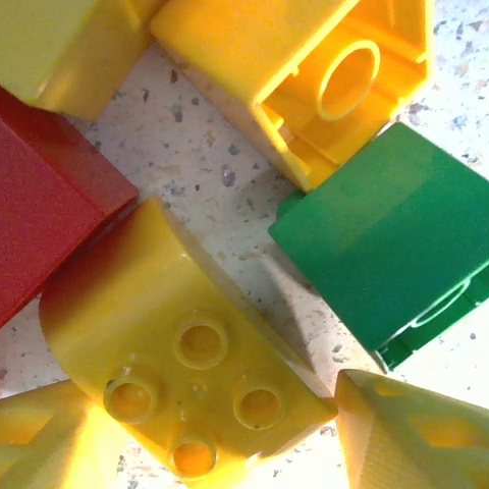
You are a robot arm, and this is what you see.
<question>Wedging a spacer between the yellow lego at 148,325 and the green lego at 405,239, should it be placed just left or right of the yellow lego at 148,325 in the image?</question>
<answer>right</answer>
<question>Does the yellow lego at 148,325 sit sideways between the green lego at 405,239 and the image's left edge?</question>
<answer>yes</answer>
